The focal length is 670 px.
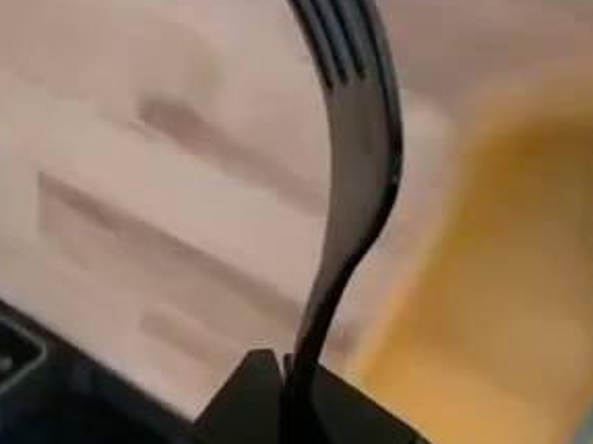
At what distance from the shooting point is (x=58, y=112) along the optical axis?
29.5 centimetres

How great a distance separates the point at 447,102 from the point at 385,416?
0.150m

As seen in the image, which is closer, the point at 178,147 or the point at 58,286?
the point at 178,147

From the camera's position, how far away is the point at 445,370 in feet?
0.806

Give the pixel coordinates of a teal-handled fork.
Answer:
(346,120)

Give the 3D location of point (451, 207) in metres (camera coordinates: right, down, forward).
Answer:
(0.049, -0.004, 0.224)

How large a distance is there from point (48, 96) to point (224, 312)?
126 mm

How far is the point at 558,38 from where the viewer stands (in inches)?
7.60

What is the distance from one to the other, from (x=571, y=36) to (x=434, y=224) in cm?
6.9

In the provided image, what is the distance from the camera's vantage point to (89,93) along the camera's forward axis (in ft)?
0.926

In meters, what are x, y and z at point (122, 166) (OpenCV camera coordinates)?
(-0.076, -0.024, 0.288)

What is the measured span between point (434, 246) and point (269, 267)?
7.0 cm

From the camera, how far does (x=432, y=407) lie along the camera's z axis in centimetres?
25.4

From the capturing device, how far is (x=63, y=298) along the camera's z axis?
344mm

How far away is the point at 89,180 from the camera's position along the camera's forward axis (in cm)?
30.2

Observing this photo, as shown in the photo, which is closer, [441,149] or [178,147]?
[441,149]

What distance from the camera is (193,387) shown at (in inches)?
12.58

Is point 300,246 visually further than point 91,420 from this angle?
No
